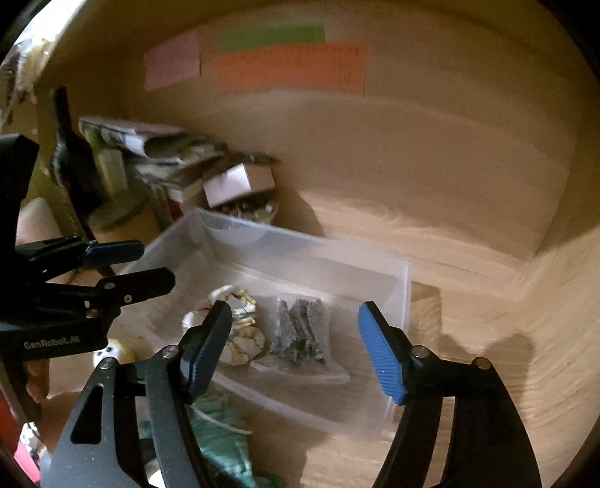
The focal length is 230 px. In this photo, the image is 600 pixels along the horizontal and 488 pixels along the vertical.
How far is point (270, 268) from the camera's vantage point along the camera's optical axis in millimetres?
281

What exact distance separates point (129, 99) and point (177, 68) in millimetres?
164

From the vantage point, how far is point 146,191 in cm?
23.5

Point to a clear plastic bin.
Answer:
(398, 285)

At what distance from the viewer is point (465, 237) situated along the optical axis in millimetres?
263

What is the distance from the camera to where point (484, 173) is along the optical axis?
0.202m

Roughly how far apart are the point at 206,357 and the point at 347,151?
26.8cm

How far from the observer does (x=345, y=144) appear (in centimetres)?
26.0

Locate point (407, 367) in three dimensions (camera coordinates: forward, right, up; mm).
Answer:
(64, 38, -40)

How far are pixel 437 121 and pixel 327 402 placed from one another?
31.0 cm

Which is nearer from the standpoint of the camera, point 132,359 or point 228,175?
point 132,359

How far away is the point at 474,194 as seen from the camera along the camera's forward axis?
22.5 centimetres

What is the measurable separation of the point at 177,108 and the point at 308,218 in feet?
0.956

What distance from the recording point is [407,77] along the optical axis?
0.179 metres

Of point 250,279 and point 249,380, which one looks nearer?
point 249,380

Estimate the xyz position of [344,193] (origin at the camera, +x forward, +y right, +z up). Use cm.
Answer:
(30.2, 6.5, 7.3)

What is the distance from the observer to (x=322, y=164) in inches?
11.37

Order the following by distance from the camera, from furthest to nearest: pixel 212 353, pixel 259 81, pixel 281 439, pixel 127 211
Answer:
pixel 259 81
pixel 127 211
pixel 281 439
pixel 212 353
